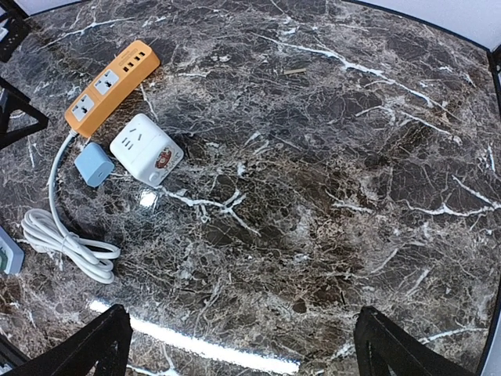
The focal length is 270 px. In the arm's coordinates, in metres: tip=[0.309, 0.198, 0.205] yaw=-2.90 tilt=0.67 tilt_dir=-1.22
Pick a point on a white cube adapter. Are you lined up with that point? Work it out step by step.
White cube adapter: at (146, 152)
Spot straight below the gripper: (261, 275)
Offset right in the picture ≈ -0.115 m
Offset up in the picture ≈ 0.126 m
Picture right, in the arm's axes = (cos(yaw), sin(yaw)) = (cos(-2.90), sin(-2.90)) = (-0.971, -0.239)
Picture up, in the arm's axes = (-sin(yaw), cos(yaw)) = (0.239, -0.971)
Move = offset right × picture right + offset up × picture up = -0.115 × (-0.971, -0.239) + 0.126 × (0.239, -0.971) = (0.142, -0.095) m
Target = tip + move = (0.309, 0.198) + (0.142, -0.095) = (0.451, 0.103) m
Length of the move = √(0.142² + (-0.095)²) = 0.171 m
Lined up (within 0.02 m)? 0.171 ≥ 0.02, so no
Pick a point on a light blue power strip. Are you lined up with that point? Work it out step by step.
Light blue power strip: at (12, 258)
Spot straight below the gripper: (261, 275)
Offset right in the picture ≈ -0.375 m
Offset up in the picture ≈ -0.009 m, ignoring height (the point only appears above the landing spot because of the viewpoint)
Picture right, in the arm's axes = (cos(yaw), sin(yaw)) = (cos(-2.90), sin(-2.90)) = (-0.971, -0.239)
Picture up, in the arm's axes = (-sin(yaw), cos(yaw)) = (0.239, -0.971)
Move = offset right × picture right + offset up × picture up = -0.375 × (-0.971, -0.239) + (-0.009) × (0.239, -0.971) = (0.362, 0.098) m
Target = tip + move = (0.309, 0.198) + (0.362, 0.098) = (0.671, 0.296) m
Length of the move = √(0.362² + 0.098²) = 0.375 m
Lined up (within 0.02 m)? 0.375 ≥ 0.02, so no
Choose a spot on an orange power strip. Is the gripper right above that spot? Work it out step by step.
Orange power strip: at (135, 64)
Spot straight below the gripper: (261, 275)
Offset right in the picture ≈ -0.167 m
Offset up in the picture ≈ 0.271 m
Picture right, in the arm's axes = (cos(yaw), sin(yaw)) = (cos(-2.90), sin(-2.90)) = (-0.971, -0.239)
Picture up, in the arm's axes = (-sin(yaw), cos(yaw)) = (0.239, -0.971)
Move = offset right × picture right + offset up × picture up = -0.167 × (-0.971, -0.239) + 0.271 × (0.239, -0.971) = (0.227, -0.223) m
Target = tip + move = (0.309, 0.198) + (0.227, -0.223) = (0.536, -0.025) m
Length of the move = √(0.227² + (-0.223)²) = 0.318 m
Lined up (within 0.02 m)? 0.318 ≥ 0.02, so no
